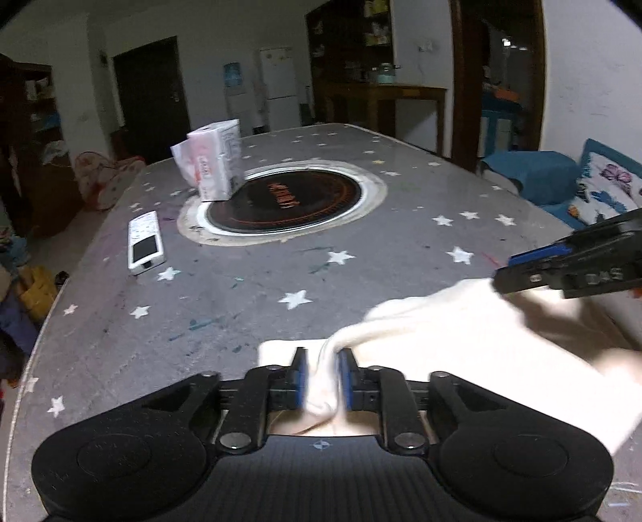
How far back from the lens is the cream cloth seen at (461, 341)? 17.5 centimetres
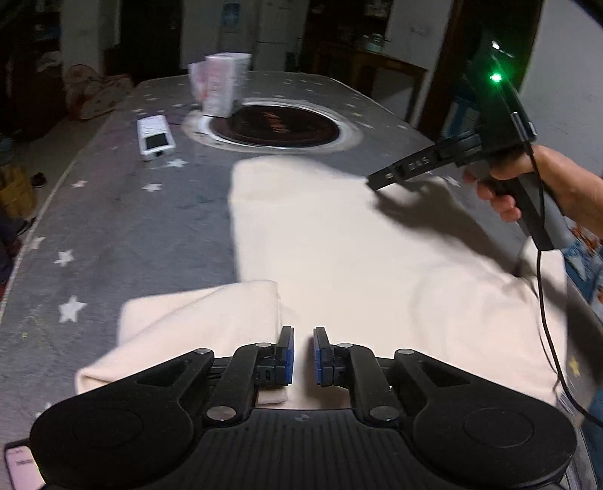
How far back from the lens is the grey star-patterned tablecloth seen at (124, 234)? 22.1 centimetres
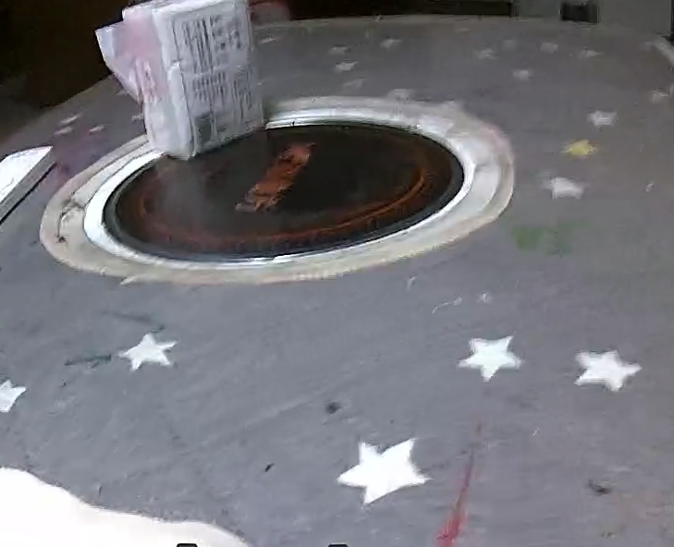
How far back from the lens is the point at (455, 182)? 41.8 centimetres
